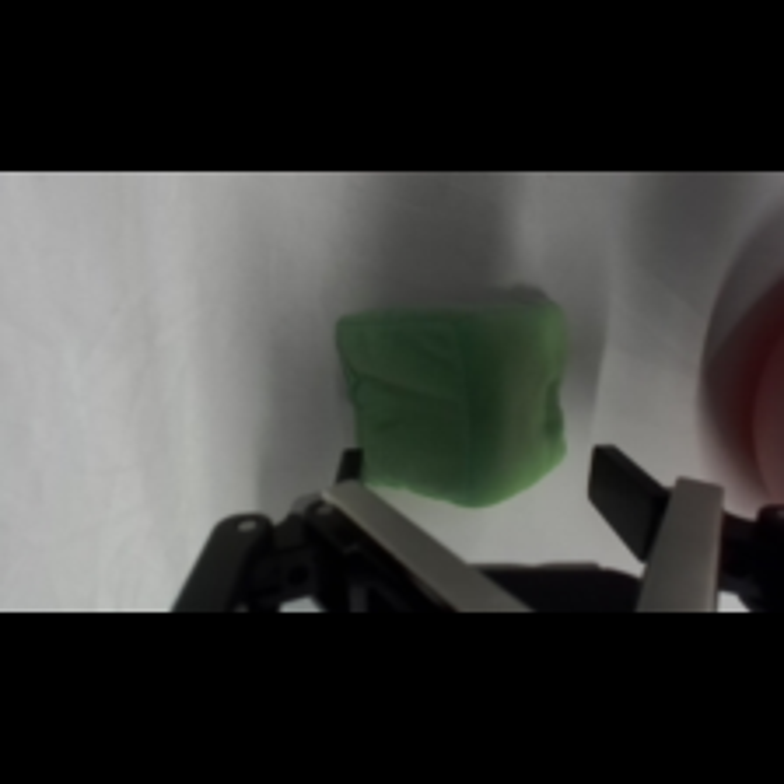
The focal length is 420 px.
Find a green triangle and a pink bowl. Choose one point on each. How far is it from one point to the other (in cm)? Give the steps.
Green triangle: pixel (453, 400), depth ~ 15.7 cm
Pink bowl: pixel (757, 376), depth ~ 20.1 cm
Offset in the image plane ~ 15.2 cm
Depth offset = 20.1 - 15.7 = 4.4 cm
Total distance = sqrt(offset in the image plane**2 + depth offset**2) = sqrt(15.2**2 + 4.4**2) = 15.8 cm
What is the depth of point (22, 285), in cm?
18.0
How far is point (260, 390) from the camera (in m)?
0.20
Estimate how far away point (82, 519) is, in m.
0.21
